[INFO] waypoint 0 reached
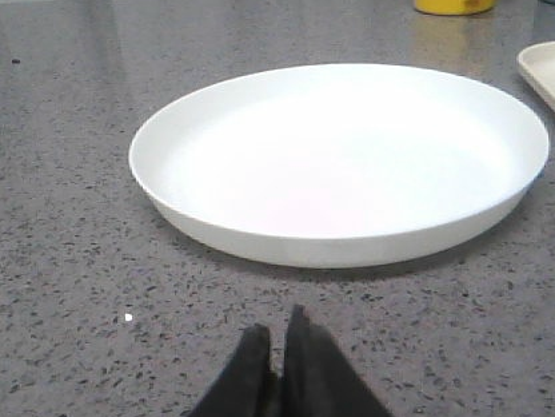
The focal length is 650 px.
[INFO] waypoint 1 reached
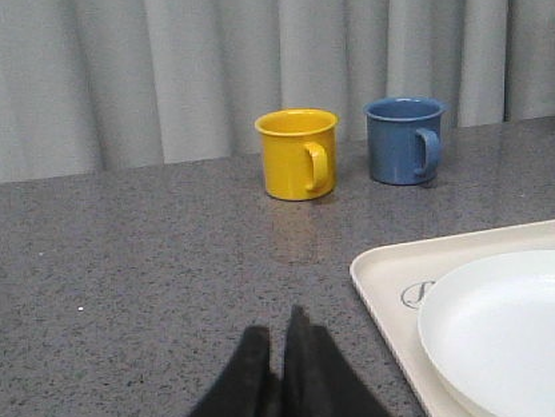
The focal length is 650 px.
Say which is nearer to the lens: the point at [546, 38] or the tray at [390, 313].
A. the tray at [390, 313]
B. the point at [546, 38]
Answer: A
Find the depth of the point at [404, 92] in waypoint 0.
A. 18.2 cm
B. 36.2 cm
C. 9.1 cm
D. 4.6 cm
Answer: B
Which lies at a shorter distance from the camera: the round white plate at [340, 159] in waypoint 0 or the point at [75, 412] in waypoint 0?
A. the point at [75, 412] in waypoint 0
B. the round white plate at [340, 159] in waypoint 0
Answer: A
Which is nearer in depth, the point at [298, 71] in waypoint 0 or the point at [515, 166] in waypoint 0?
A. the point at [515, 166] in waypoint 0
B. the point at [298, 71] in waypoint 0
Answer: A
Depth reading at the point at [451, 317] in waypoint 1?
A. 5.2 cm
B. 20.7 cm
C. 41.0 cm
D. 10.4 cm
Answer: C
